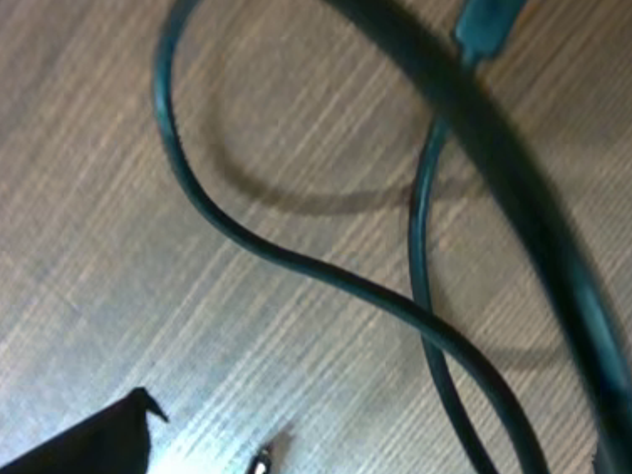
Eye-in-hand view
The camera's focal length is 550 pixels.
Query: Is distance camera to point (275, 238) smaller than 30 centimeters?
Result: Yep
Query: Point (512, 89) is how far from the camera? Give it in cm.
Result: 16.3 centimeters
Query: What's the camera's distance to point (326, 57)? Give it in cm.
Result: 17.7 centimeters
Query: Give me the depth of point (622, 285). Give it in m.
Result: 0.158 meters
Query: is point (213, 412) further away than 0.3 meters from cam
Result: Nope
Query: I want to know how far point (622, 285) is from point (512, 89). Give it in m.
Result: 0.070 meters
